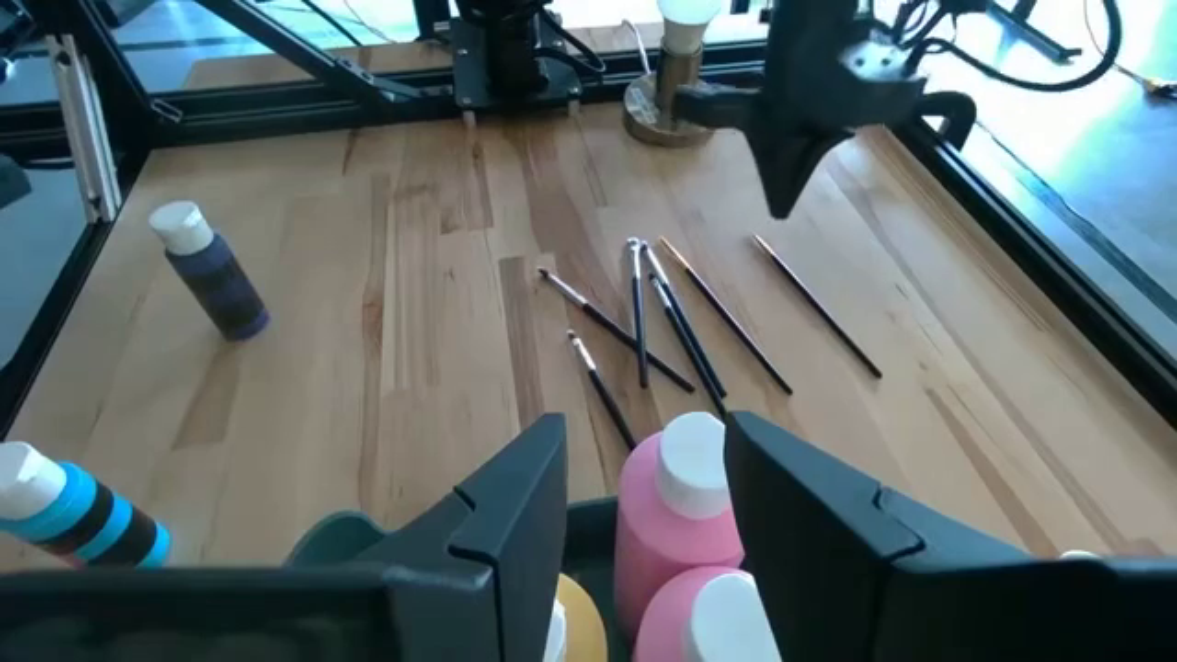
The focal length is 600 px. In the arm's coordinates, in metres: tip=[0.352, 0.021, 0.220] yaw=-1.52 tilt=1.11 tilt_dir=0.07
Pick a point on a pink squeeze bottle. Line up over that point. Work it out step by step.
Pink squeeze bottle: pixel (681, 488)
Going straight down, the gripper lands at: (648, 604)
Offset right in the picture ≈ 0.010 m
Offset up in the picture ≈ 0.025 m
Picture right, in the arm's axes = (cos(yaw), sin(yaw)) = (cos(-1.52), sin(-1.52)) = (0.051, -0.999)
Picture up, in the arm's axes = (-sin(yaw), cos(yaw)) = (0.999, 0.051)
Move = offset right × picture right + offset up × picture up = 0.010 × (0.051, -0.999) + 0.025 × (0.999, 0.051) = (0.025, -0.009) m
Goal = tip + move = (0.352, 0.021) + (0.025, -0.009) = (0.377, 0.012) m
Length of the move = √(0.025² + (-0.009)²) = 0.027 m
Already lined up (within 0.02 m)? 0.027 ≥ 0.02, so no
